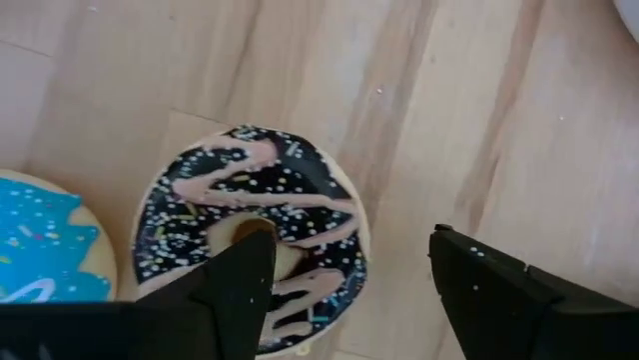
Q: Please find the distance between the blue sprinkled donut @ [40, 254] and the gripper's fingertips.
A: Around 0.098 meters, I'd say.
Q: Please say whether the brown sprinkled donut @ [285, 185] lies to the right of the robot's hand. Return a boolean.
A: False
